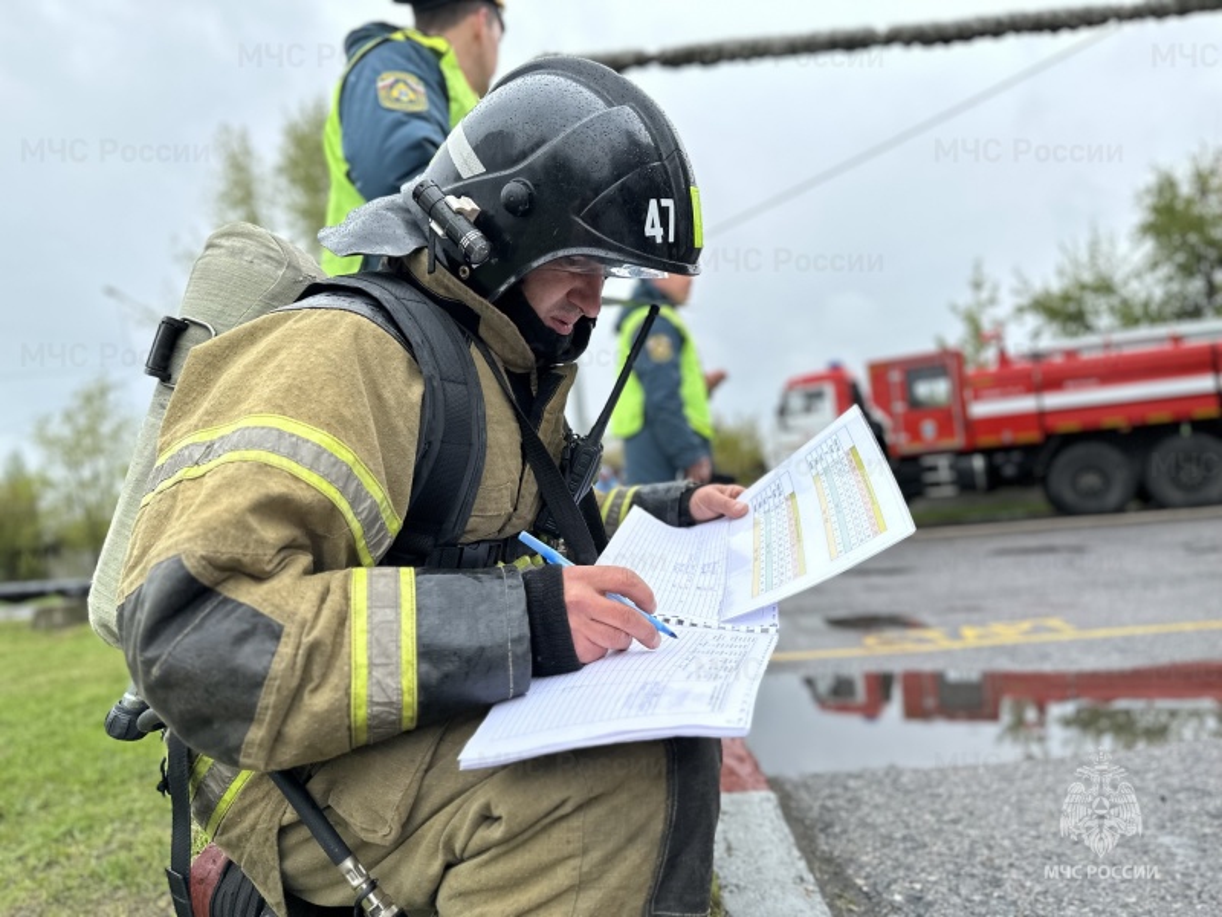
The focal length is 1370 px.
larger item between the blue pen at (567, 563) and the handwritten notebook page at (636, 696): the handwritten notebook page
the black firefighter helmet longest visible dimension: 33.8 centimeters
the blue pen at (567, 563) ↔ the black firefighter helmet at (552, 184) distance: 33.8 centimeters
depth order the black firefighter helmet vs the handwritten notebook page at (636, 696) - farther: the black firefighter helmet
